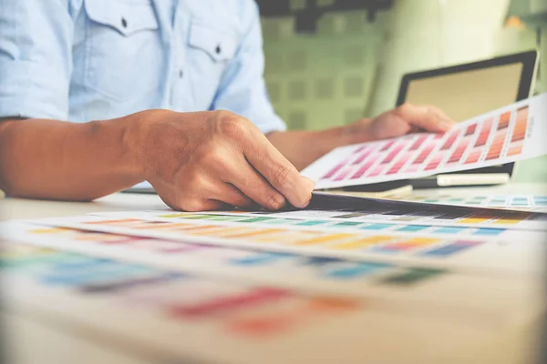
Identify the one closer to the camera: point (411, 47) or the shirt pocket at pixel (209, 58).
=> The shirt pocket at pixel (209, 58) is in front.
Camera distance of the laptop at pixel (459, 105), in cm? No need to be exact.
=> The camera is 94cm from the laptop at pixel (459, 105).
is the laptop screen closer than 120cm to the camera
=> yes
Tell me the distance from the viewpoint to point (499, 16). [cm] No need to be exact.
=> Roughly 118cm from the viewpoint.
What distance separates point (108, 157) from the camera, in cm? No need to be exact.
=> That's 63cm.
I'd like the distance from the camera to point (503, 179). [cm] No need to be exact.
=> That's 80cm.
Calculate the distance from the laptop screen at pixel (468, 90) to the shirt pocket at pixel (209, 58). [cm] No need to be exact.
=> 35cm
